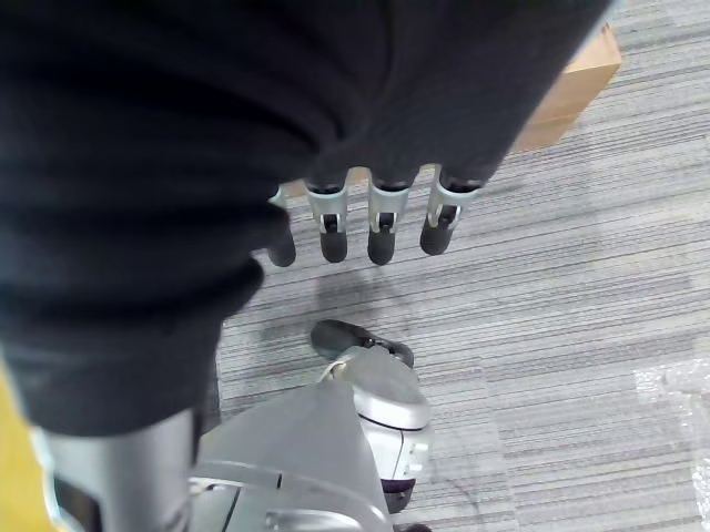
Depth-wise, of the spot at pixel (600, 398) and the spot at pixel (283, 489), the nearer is the spot at pixel (283, 489).
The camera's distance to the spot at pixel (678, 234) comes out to 56.0 centimeters.
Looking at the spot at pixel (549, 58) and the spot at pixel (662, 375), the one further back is the spot at pixel (662, 375).
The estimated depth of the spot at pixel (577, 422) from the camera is 55.4 centimeters.
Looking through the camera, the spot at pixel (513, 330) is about 57.5 centimeters away.
